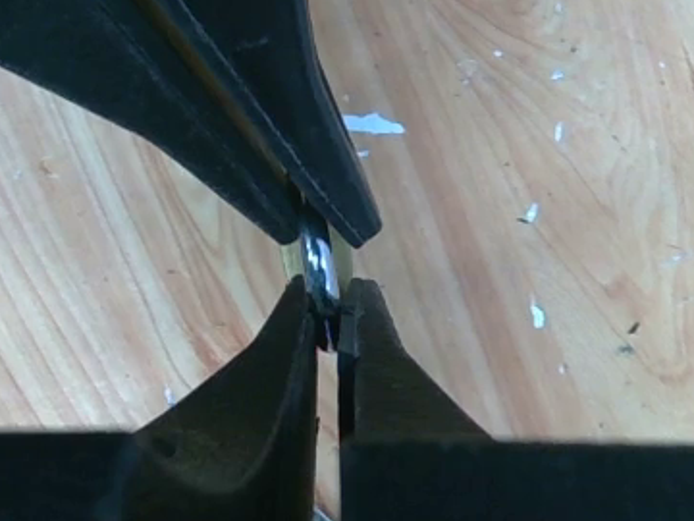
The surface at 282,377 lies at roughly 9.8cm from the camera.
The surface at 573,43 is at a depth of 20.1cm.
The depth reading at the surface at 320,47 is 19.4cm.
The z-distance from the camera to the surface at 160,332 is 20.1cm.
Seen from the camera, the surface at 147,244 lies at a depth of 19.7cm.
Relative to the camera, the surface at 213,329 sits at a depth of 20.2cm.
